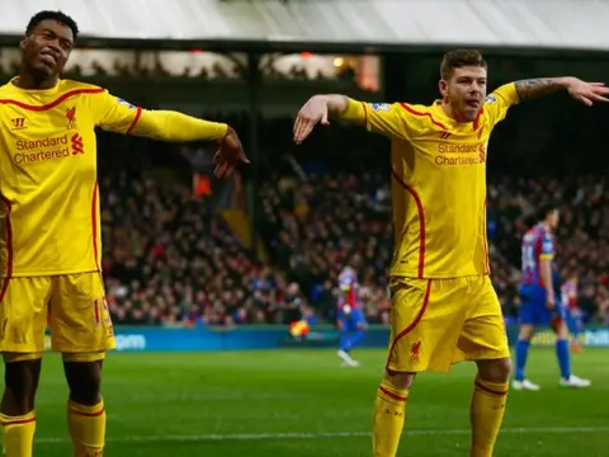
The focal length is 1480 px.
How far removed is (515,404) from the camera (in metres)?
15.3

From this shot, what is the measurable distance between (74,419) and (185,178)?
30448mm

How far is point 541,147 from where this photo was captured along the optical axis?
40.4m

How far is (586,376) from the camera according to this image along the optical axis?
2099 centimetres

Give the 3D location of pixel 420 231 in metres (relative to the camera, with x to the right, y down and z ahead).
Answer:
(0.66, 0.02, 8.46)

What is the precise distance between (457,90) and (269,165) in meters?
30.2

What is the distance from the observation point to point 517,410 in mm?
14482

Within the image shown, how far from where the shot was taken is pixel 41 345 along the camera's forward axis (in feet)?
24.5

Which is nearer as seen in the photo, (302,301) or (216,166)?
(216,166)

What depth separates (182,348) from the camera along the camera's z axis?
102ft

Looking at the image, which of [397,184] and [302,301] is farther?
[302,301]

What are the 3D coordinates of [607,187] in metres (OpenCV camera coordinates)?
(8.20, -1.12, 40.23)

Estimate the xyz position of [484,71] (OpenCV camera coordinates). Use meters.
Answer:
(1.01, -0.88, 8.32)

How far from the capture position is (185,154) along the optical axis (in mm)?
37963

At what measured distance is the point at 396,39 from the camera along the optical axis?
2947 centimetres

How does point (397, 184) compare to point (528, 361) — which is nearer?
point (397, 184)

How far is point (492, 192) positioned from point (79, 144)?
1247 inches

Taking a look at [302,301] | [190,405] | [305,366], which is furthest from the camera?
[302,301]

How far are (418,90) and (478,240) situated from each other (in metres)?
29.0

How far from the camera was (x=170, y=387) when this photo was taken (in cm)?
1848

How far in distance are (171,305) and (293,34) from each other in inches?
285

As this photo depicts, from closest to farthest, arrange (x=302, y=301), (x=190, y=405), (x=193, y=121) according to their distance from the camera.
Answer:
(x=193, y=121)
(x=190, y=405)
(x=302, y=301)

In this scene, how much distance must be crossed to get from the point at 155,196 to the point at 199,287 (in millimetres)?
3352
